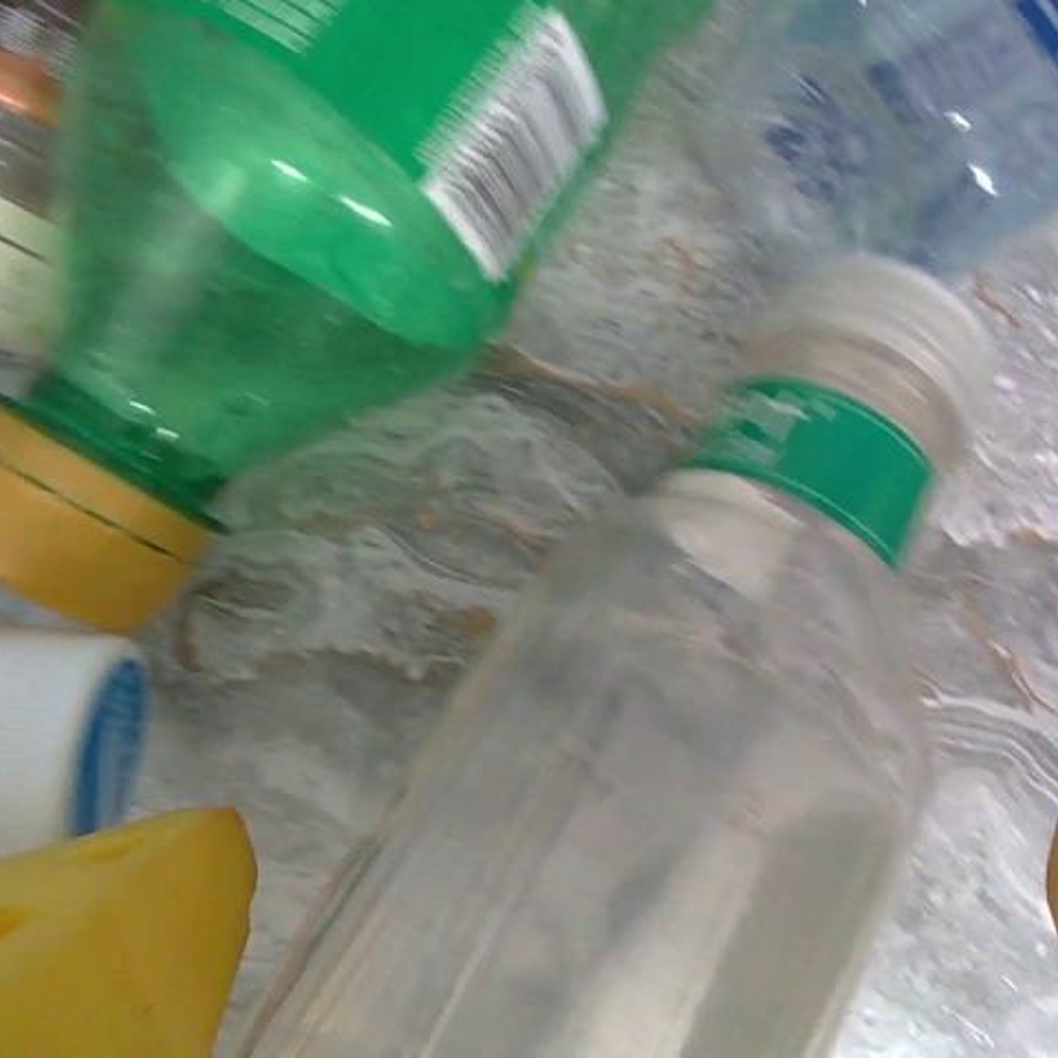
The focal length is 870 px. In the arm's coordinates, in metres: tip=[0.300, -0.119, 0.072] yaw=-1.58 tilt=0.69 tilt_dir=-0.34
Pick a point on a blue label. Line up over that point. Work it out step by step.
Blue label: at (111, 750)
Spot straight below the gripper: (646, 855)
Gap right in the image ≈ -0.060 m
Gap up in the image ≈ 0.010 m
Image right, in the arm's axes = (cos(yaw), sin(yaw)) = (cos(-1.58), sin(-1.58)) = (-0.009, -1.000)
Image up, in the arm's axes = (-sin(yaw), cos(yaw)) = (1.000, -0.009)
Move = gap right * image right + gap up * image up = -0.060 * (-0.009, -1.000) + 0.010 * (1.000, -0.009) = (0.011, 0.060) m
Target = tip + move = (0.300, -0.119) + (0.011, 0.060) = (0.311, -0.059) m
Distance to move = sqrt(0.011^2 + 0.060^2) = 0.061 m
Lined up to begin with (within 0.02 m)? 0.061 >= 0.02, so no
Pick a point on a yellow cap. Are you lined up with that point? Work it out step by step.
Yellow cap: at (14, 505)
Spot straight below the gripper: (646, 855)
Gap right in the image ≈ -0.070 m
Gap up in the image ≈ 0.037 m
Image right, in the arm's axes = (cos(yaw), sin(yaw)) = (cos(-1.58), sin(-1.58)) = (-0.009, -1.000)
Image up, in the arm's axes = (-sin(yaw), cos(yaw)) = (1.000, -0.009)
Move = gap right * image right + gap up * image up = -0.070 * (-0.009, -1.000) + 0.037 * (1.000, -0.009) = (0.038, 0.070) m
Target = tip + move = (0.300, -0.119) + (0.038, 0.070) = (0.338, -0.049) m
Distance to move = sqrt(0.038^2 + 0.070^2) = 0.080 m
Lined up (within 0.02 m)? 0.080 >= 0.02, so no
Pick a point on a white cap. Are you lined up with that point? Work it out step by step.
White cap: at (34, 715)
Spot straight below the gripper: (646, 855)
Gap right in the image ≈ -0.065 m
Gap up in the image ≈ 0.015 m
Image right, in the arm's axes = (cos(yaw), sin(yaw)) = (cos(-1.58), sin(-1.58)) = (-0.009, -1.000)
Image up, in the arm's axes = (-sin(yaw), cos(yaw)) = (1.000, -0.009)
Move = gap right * image right + gap up * image up = -0.065 * (-0.009, -1.000) + 0.015 * (1.000, -0.009) = (0.016, 0.065) m
Target = tip + move = (0.300, -0.119) + (0.016, 0.065) = (0.316, -0.054) m
Distance to move = sqrt(0.016^2 + 0.065^2) = 0.067 m
Lined up (within 0.02 m)? 0.067 >= 0.02, so no
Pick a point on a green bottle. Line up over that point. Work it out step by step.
Green bottle: at (318, 188)
Spot straight below the gripper: (646, 855)
Gap right in the image ≈ -0.039 m
Gap up in the image ≈ 0.074 m
Image right, in the arm's axes = (cos(yaw), sin(yaw)) = (cos(-1.58), sin(-1.58)) = (-0.009, -1.000)
Image up, in the arm's axes = (-sin(yaw), cos(yaw)) = (1.000, -0.009)
Move = gap right * image right + gap up * image up = -0.039 * (-0.009, -1.000) + 0.074 * (1.000, -0.009) = (0.074, 0.038) m
Target = tip + move = (0.300, -0.119) + (0.074, 0.038) = (0.374, -0.081) m
Distance to move = sqrt(0.074^2 + 0.038^2) = 0.083 m
Lined up to begin with (within 0.02 m)? 0.083 >= 0.02, so no
